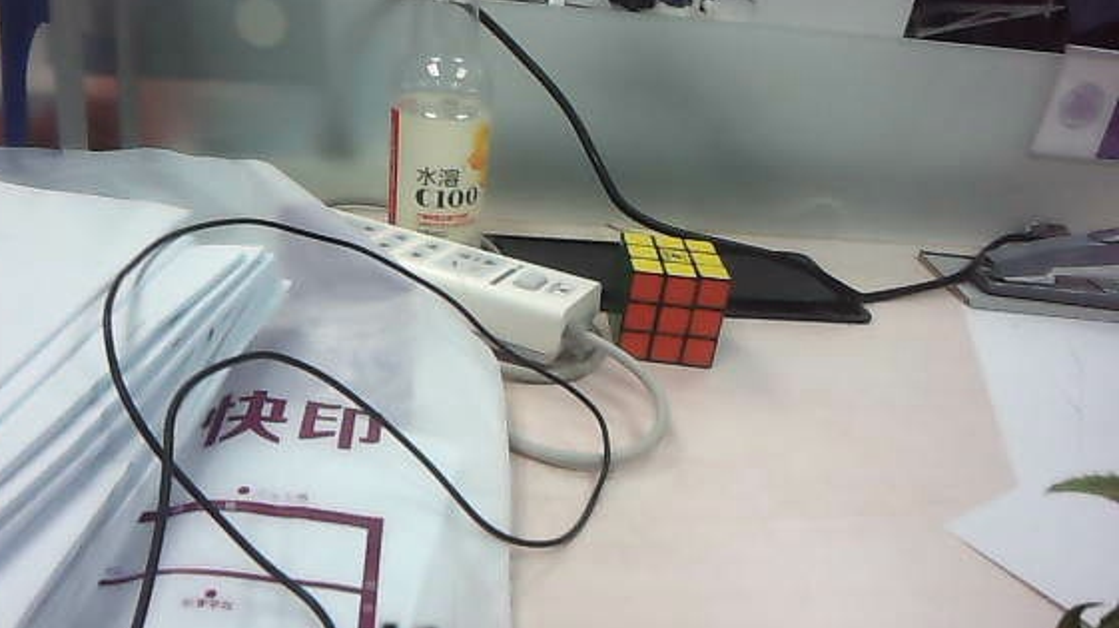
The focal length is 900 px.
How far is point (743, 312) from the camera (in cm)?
60.6
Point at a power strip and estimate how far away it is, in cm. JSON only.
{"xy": [527, 306], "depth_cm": 48.4}
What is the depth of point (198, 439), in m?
0.363
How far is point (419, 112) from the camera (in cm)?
55.7
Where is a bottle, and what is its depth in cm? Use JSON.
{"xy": [437, 168], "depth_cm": 56.8}
